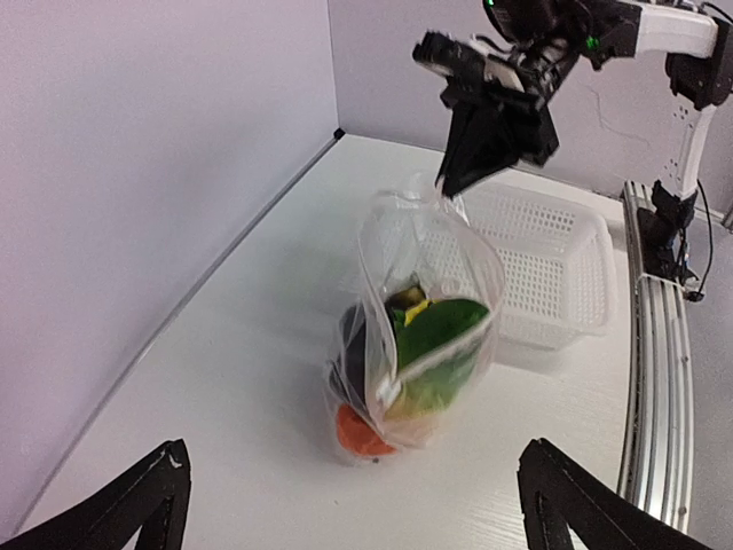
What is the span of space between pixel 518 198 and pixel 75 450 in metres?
0.81

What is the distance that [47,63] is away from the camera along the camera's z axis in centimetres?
30.6

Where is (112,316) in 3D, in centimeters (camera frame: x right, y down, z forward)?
(-36.6, 7.3, 50.7)

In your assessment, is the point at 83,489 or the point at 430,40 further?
the point at 83,489

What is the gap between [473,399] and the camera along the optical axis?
47.5 centimetres

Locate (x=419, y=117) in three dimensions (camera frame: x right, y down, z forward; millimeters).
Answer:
(153, -361, 879)

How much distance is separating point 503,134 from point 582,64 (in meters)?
0.55

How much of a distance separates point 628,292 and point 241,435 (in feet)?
2.16

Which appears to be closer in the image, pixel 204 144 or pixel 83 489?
pixel 83 489

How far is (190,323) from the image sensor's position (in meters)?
0.59

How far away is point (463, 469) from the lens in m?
0.41

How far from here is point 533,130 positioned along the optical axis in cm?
28.3

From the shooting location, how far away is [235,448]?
1.464 feet

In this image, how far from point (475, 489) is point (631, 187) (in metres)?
0.75

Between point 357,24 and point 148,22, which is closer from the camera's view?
point 148,22

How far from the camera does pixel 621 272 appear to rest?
59.9cm

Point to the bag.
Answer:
[417,331]

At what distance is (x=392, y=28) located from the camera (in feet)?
2.46
